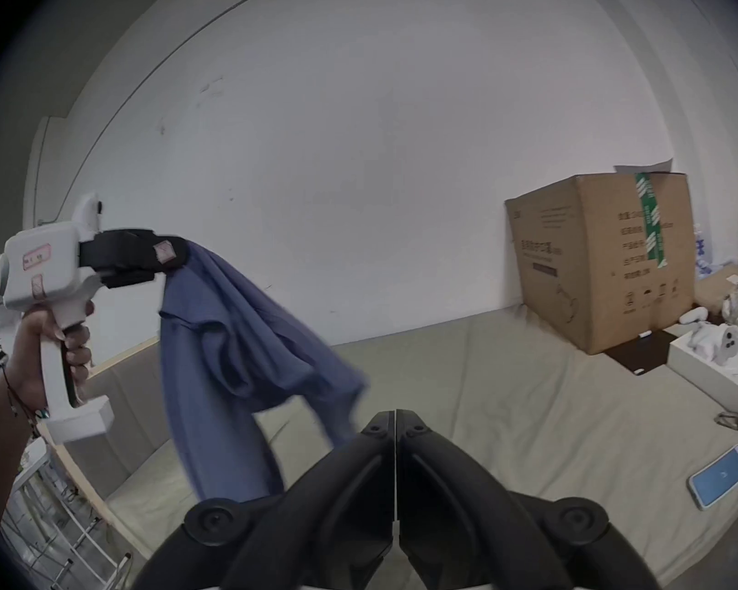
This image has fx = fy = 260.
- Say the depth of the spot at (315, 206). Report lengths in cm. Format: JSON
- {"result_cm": 122.0}
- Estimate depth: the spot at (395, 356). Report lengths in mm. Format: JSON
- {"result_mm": 980}
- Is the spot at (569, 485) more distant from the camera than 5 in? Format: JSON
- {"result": true}
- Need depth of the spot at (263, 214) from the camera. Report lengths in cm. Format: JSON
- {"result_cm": 127.5}
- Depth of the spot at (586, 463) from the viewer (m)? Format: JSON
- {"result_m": 0.266}
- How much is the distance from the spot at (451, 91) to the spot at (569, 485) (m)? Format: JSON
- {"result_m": 1.493}
